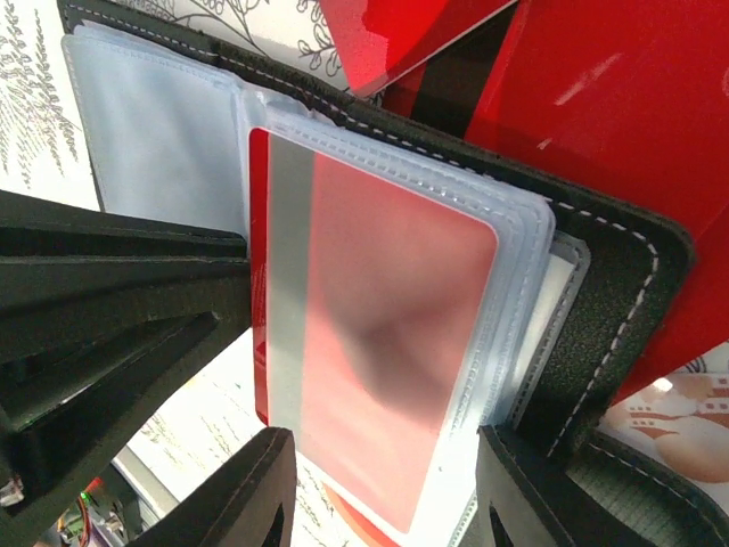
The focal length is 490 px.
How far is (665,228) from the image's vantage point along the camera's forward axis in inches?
2.44

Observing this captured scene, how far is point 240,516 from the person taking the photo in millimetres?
65

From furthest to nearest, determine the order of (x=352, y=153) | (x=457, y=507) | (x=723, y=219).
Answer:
(x=457, y=507) → (x=352, y=153) → (x=723, y=219)

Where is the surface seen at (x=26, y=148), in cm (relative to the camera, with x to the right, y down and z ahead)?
(-14.2, -5.3, 21.0)

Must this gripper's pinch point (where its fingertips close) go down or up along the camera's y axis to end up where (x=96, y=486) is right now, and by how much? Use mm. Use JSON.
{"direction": "down", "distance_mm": 106}

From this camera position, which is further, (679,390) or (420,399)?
(420,399)

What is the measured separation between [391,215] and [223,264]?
0.048 meters

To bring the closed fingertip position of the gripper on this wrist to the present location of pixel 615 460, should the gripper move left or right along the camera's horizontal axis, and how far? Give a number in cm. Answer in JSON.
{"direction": "right", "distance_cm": 3.9}

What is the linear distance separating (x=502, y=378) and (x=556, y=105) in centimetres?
4.5

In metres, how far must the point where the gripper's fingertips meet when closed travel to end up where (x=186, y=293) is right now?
0.053

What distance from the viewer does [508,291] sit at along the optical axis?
7.5cm

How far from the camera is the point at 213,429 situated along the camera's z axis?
0.656ft

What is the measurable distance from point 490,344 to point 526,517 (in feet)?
0.088

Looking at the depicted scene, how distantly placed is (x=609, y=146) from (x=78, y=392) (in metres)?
0.118

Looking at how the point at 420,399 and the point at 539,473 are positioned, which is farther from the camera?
the point at 420,399

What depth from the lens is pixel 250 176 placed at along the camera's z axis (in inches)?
3.92

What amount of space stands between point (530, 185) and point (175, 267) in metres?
0.072

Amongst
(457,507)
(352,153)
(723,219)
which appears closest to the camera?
(723,219)

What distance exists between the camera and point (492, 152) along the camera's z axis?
0.077 meters

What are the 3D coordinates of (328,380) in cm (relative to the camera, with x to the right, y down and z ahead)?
(-0.8, 2.4, 11.2)

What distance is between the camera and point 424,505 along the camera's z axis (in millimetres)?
112

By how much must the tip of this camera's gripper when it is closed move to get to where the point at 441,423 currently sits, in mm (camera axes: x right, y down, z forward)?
(10, -5, 1)

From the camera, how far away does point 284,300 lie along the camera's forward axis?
0.361 ft

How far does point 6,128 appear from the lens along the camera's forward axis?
0.707ft

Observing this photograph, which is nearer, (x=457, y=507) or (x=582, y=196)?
(x=582, y=196)

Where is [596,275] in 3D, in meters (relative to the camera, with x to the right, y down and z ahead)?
(0.034, 0.000, 0.070)
